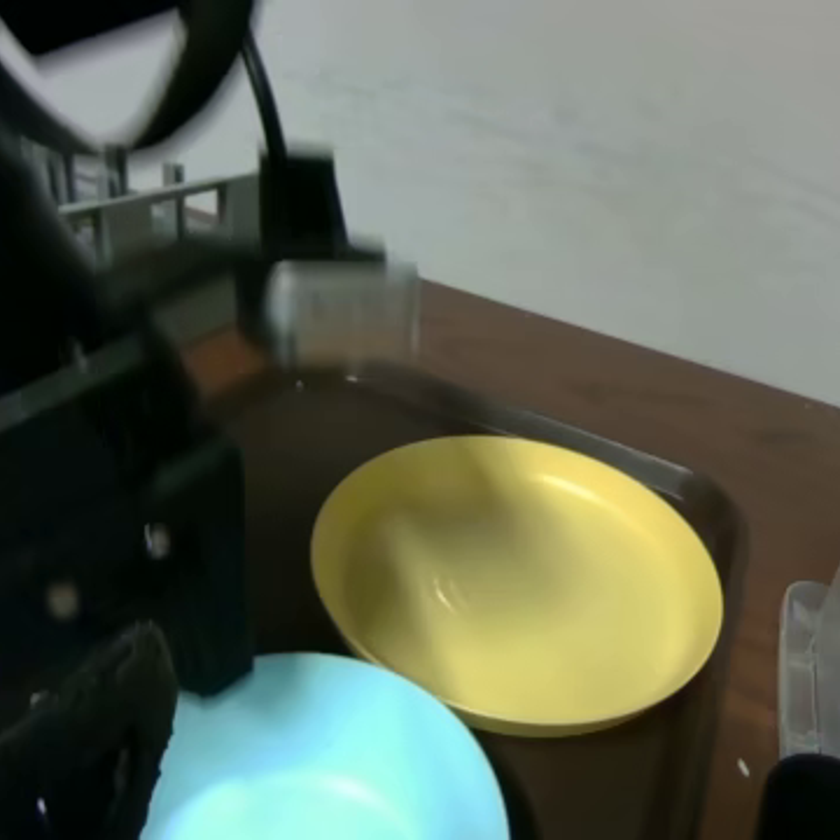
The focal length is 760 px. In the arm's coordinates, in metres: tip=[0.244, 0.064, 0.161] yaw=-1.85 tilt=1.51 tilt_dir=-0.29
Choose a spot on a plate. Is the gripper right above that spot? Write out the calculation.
Plate: pixel (521, 584)
Spot straight below the gripper: below the picture
Error right in the picture ~ 0.014 m
Error up in the picture ~ 0.206 m
Picture right, in the arm's axes = (cos(yaw), sin(yaw)) = (cos(-1.85), sin(-1.85)) = (-0.276, -0.961)
Picture up, in the arm's axes = (-sin(yaw), cos(yaw)) = (0.961, -0.276)
Move = error right * picture right + error up * picture up = 0.014 * (-0.276, -0.961) + 0.206 * (0.961, -0.276) = (0.194, -0.070) m
New position = tip + move = (0.244, 0.064) + (0.194, -0.070) = (0.438, -0.006) m
Length of the move = sqrt(0.194**2 + (-0.070)**2) = 0.206 m
Lined up (within 0.02 m)? 0.206 >= 0.02, so no
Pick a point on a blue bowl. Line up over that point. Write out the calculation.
Blue bowl: pixel (323, 754)
Spot straight below the gripper: below the picture
Error right in the picture ~ -0.049 m
Error up in the picture ~ 0.096 m
Picture right, in the arm's axes = (cos(yaw), sin(yaw)) = (cos(-1.85), sin(-1.85)) = (-0.276, -0.961)
Picture up, in the arm's axes = (-sin(yaw), cos(yaw)) = (0.961, -0.276)
Move = error right * picture right + error up * picture up = -0.049 * (-0.276, -0.961) + 0.096 * (0.961, -0.276) = (0.106, 0.021) m
New position = tip + move = (0.244, 0.064) + (0.106, 0.021) = (0.350, 0.085) m
Length of the move = sqrt(0.106**2 + 0.021**2) = 0.108 m
Lined up already (within 0.02 m)? 0.108 >= 0.02, so no
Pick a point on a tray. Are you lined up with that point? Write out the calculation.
Tray: pixel (607, 782)
Spot straight below the gripper: below the picture
Error right in the picture ~ 0.049 m
Error up in the picture ~ 0.112 m
Picture right, in the arm's axes = (cos(yaw), sin(yaw)) = (cos(-1.85), sin(-1.85)) = (-0.276, -0.961)
Picture up, in the arm's axes = (-sin(yaw), cos(yaw)) = (0.961, -0.276)
Move = error right * picture right + error up * picture up = 0.049 * (-0.276, -0.961) + 0.112 * (0.961, -0.276) = (0.094, -0.078) m
New position = tip + move = (0.244, 0.064) + (0.094, -0.078) = (0.338, -0.014) m
Length of the move = sqrt(0.094**2 + (-0.078)**2) = 0.122 m
Lined up (within 0.02 m)? 0.122 >= 0.02, so no
